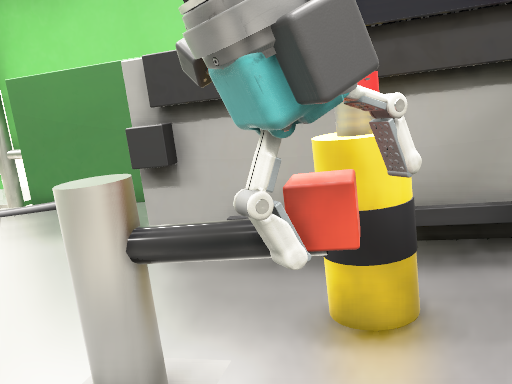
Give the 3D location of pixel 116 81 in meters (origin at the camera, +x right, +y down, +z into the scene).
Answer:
(-0.270, -0.214, 0.937)

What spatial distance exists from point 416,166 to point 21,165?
212.50 inches

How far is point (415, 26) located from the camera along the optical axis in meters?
0.468

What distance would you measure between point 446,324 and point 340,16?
25.3 centimetres

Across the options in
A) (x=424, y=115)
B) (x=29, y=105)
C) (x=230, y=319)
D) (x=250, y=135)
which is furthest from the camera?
(x=29, y=105)

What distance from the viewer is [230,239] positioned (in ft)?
0.845

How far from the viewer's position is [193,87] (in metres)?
0.546

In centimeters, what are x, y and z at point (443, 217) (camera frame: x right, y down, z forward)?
(18.9, 2.6, 48.9)

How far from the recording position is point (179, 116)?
58.0 cm

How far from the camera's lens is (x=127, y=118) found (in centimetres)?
94.7

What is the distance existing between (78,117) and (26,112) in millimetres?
126

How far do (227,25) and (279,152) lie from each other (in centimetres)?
37.3

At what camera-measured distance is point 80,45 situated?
4.562 feet

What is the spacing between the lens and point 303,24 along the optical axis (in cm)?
17.4

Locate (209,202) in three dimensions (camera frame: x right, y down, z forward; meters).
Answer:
(-0.057, 0.013, 0.593)

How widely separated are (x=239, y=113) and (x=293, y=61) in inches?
1.66

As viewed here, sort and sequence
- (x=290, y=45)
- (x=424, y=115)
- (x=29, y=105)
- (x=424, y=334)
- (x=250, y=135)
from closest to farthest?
(x=290, y=45), (x=424, y=334), (x=424, y=115), (x=250, y=135), (x=29, y=105)

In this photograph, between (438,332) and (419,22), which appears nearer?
(438,332)

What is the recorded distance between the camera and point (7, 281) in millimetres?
577

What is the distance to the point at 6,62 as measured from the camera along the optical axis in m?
1.474

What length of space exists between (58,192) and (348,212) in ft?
0.509

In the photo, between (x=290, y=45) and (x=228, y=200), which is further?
(x=228, y=200)
